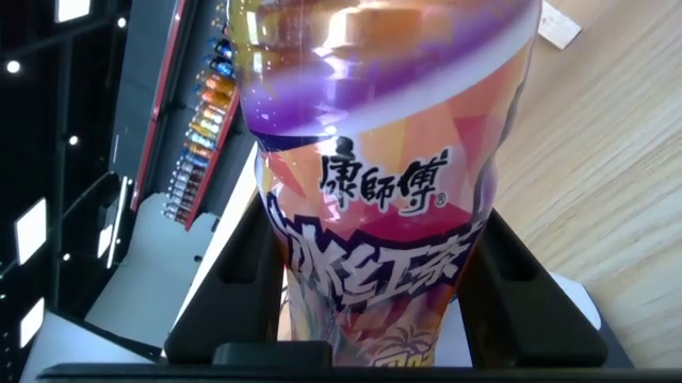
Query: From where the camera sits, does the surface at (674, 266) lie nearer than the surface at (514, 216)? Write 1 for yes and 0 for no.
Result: 1
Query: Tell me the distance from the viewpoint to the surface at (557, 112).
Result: 25.3 centimetres
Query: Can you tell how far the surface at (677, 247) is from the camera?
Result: 15.7 centimetres
